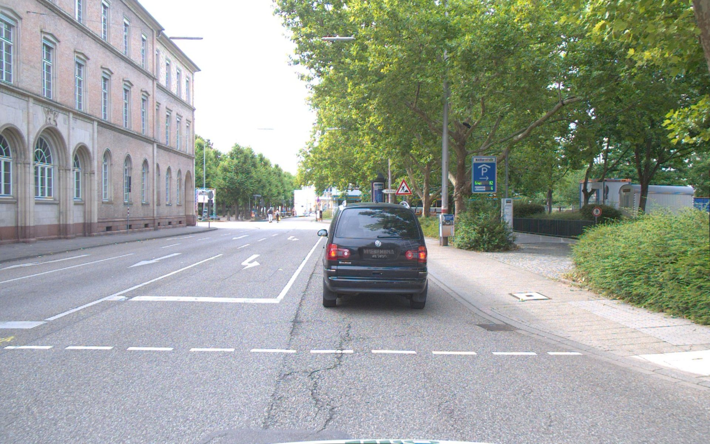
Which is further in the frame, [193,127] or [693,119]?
[193,127]

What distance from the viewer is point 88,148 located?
99.8ft

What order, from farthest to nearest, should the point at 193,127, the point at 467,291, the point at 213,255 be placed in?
the point at 193,127 → the point at 213,255 → the point at 467,291

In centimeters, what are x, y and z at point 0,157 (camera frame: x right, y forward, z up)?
(-1413, 2343, 228)

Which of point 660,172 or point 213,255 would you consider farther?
point 660,172

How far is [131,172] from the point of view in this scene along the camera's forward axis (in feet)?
122

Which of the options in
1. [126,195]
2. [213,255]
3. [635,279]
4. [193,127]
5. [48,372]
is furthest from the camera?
[193,127]

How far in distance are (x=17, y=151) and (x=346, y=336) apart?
21.9 m

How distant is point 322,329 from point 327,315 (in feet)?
3.21

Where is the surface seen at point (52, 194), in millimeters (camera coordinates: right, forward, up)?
(-14248, 27611, 1061)

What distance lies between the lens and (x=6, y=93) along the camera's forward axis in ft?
75.4

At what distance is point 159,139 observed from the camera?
144ft

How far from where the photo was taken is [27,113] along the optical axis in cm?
2457

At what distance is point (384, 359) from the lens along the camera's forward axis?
21.9ft

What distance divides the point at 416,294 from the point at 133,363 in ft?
14.2

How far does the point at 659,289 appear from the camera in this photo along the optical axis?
9.23 meters

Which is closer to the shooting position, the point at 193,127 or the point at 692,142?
the point at 692,142

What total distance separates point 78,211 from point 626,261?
27.6m

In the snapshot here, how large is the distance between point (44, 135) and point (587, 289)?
2428 centimetres

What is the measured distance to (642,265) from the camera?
31.4ft

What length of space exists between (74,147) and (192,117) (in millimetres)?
25193

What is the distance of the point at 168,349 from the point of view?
277 inches

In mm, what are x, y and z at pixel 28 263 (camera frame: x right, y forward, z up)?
(-10088, 18109, -1299)
